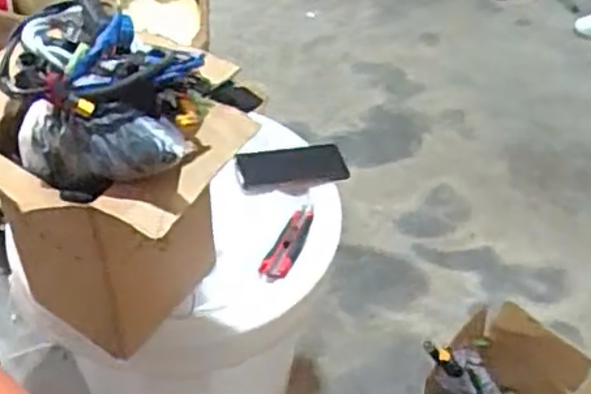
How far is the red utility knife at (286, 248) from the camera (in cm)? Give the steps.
Opposite edges: (312, 208), (266, 280)
Physical size parallel to the image plane: about 11.7 cm
Size in pixels = sqrt((312 - 266)^2 + (280 - 208)^2) = 85 px
Focal length: about 770 px
Depth = focal length * physical size / size in pixels = 770 * 11.7 / 85 = 106.0 cm
